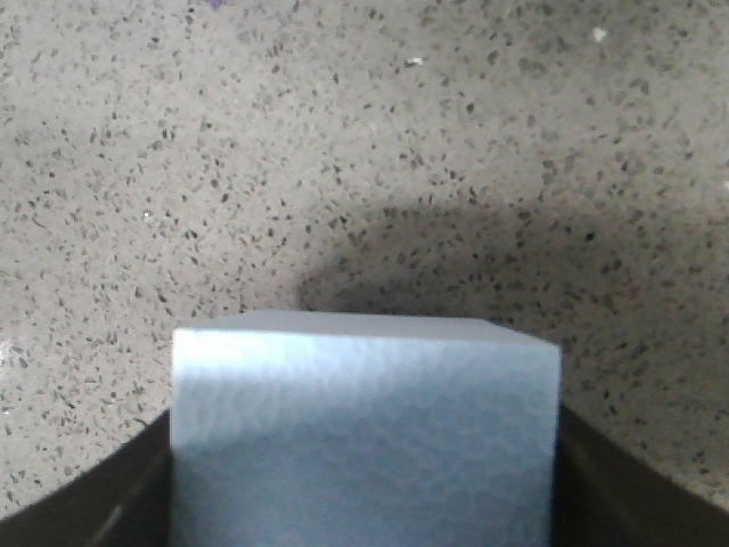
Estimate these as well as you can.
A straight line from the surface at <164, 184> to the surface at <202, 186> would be 1.2 cm long.
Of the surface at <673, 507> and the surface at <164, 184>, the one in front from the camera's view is the surface at <673, 507>.
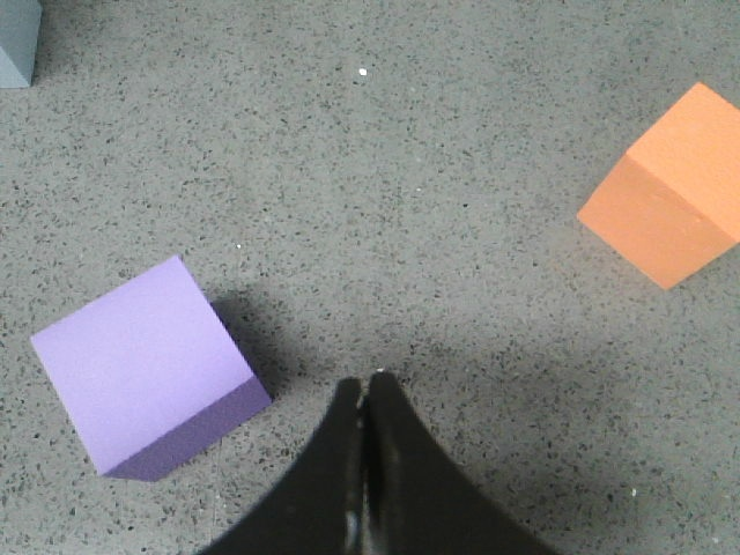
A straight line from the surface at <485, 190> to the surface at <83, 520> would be 24.9 cm long.
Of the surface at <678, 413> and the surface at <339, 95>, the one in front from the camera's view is the surface at <678, 413>.
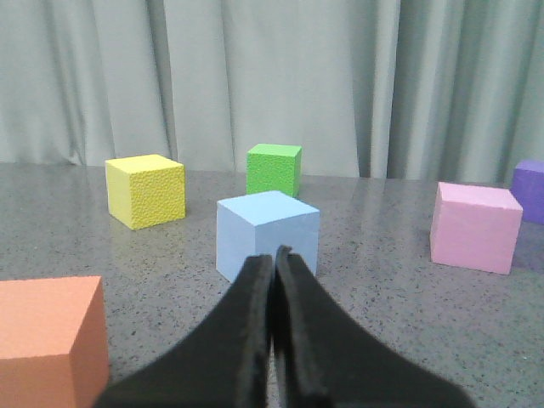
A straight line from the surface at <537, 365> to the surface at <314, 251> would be 15.7 cm long.
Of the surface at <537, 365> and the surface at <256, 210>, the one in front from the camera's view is the surface at <537, 365>.
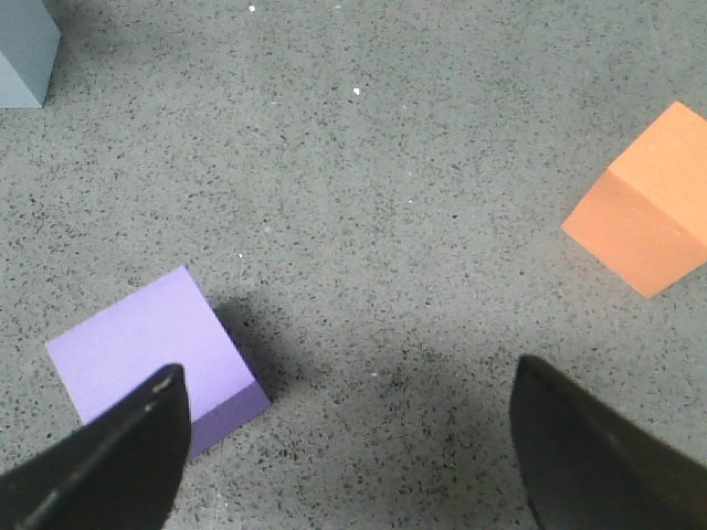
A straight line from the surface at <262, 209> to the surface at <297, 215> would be 2.1 cm long.
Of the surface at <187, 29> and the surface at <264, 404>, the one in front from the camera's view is the surface at <264, 404>.
